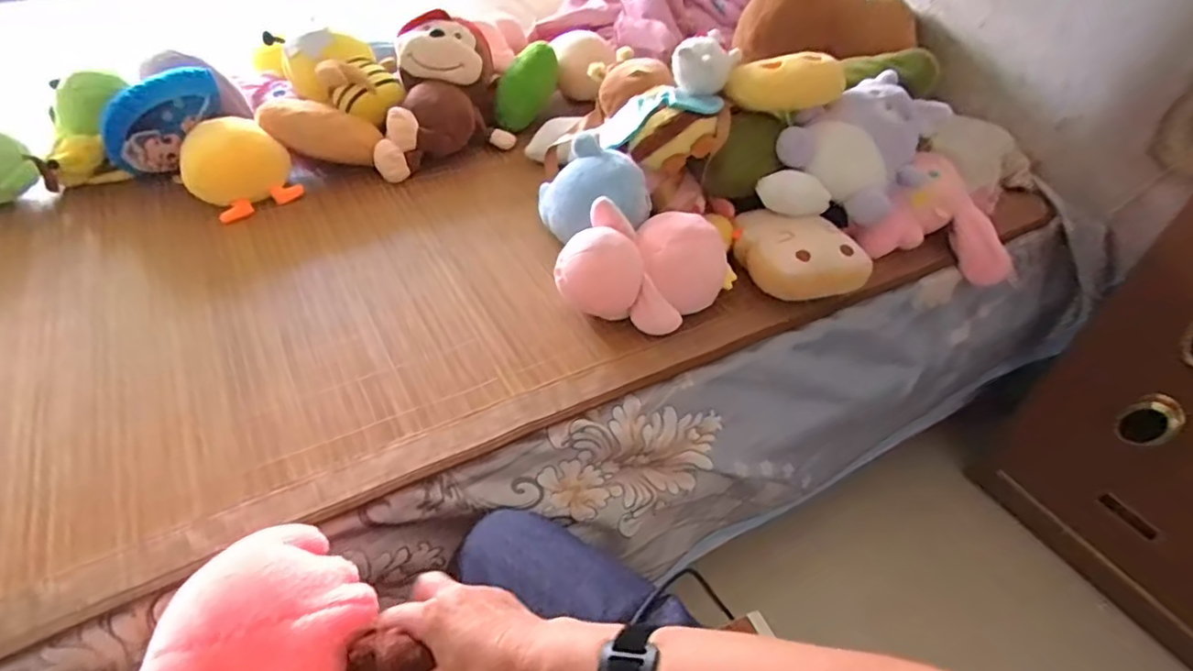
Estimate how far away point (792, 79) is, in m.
0.818
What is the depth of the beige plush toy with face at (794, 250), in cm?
85.3
